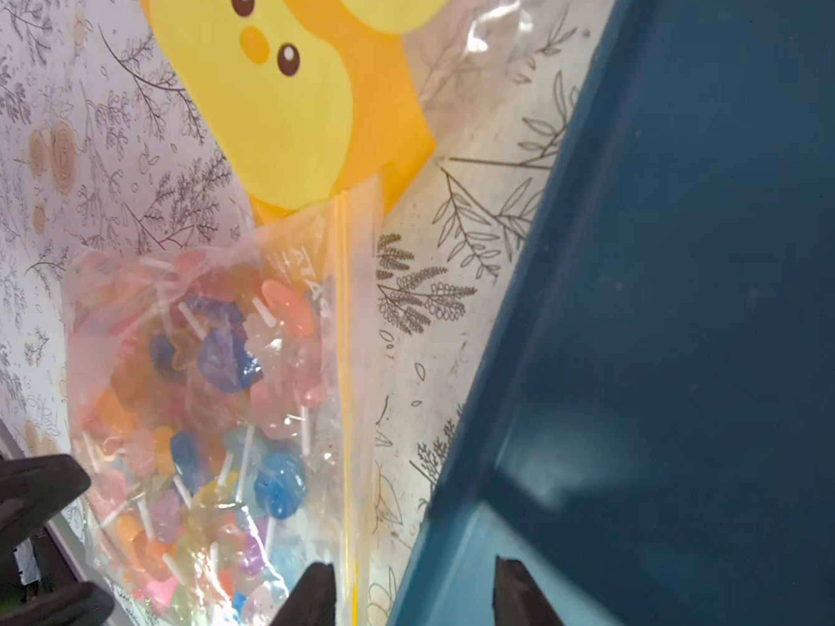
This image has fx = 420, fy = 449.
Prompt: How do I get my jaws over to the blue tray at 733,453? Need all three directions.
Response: 65 millimeters right, 32 millimeters up, 6 millimeters forward

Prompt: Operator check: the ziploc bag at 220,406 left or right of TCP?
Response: left

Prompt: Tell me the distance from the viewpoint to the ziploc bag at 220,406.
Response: 160 millimeters

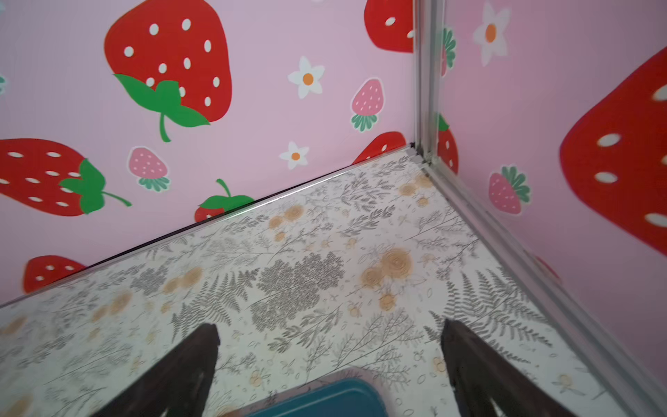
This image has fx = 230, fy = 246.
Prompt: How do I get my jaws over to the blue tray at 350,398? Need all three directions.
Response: 22 millimeters right, 198 millimeters down, 75 millimeters forward

